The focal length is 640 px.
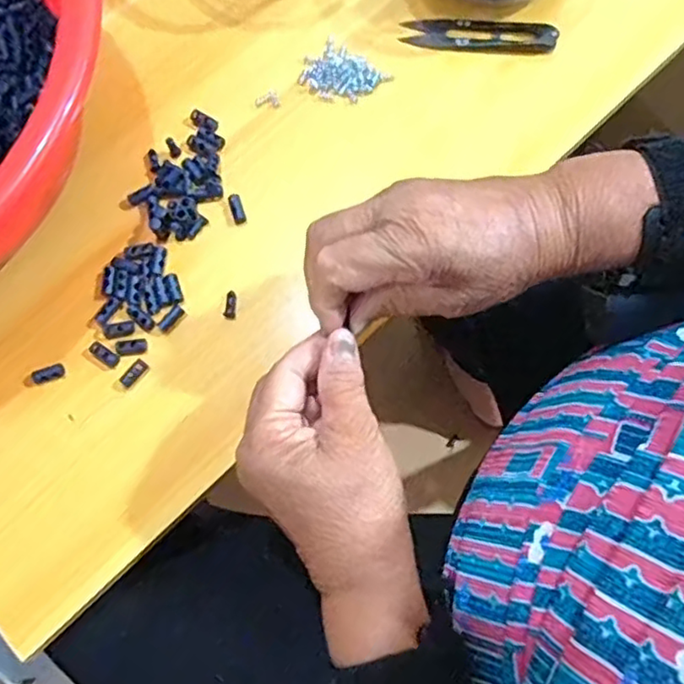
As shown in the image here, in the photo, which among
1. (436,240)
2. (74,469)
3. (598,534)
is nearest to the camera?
(598,534)

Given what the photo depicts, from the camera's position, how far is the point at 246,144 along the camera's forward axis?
16.79 inches

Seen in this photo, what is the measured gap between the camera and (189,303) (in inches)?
15.84

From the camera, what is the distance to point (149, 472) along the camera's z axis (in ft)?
1.260

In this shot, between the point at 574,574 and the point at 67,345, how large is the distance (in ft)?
1.037

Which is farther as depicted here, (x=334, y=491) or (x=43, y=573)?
(x=43, y=573)

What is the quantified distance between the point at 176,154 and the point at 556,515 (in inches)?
12.58

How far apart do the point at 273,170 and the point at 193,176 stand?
51mm

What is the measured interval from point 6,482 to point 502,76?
0.408 metres

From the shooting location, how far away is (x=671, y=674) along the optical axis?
175 millimetres

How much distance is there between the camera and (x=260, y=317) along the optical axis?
0.403 metres

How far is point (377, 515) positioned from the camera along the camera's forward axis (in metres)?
0.283

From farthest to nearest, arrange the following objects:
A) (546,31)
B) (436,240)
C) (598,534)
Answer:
1. (546,31)
2. (436,240)
3. (598,534)

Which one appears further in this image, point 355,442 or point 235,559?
point 235,559

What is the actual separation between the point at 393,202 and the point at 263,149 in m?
0.164

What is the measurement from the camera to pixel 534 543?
0.268 m

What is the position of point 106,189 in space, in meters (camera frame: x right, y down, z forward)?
(-0.155, -0.101, 0.424)

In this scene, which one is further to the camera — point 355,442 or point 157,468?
point 157,468

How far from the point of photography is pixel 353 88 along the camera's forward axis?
1.412 feet

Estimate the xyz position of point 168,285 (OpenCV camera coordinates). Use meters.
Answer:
(-0.108, -0.036, 0.401)

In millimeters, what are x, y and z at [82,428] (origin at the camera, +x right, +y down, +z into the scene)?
(-157, 52, 388)

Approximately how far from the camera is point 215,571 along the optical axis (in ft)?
1.432

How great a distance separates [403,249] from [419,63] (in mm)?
215
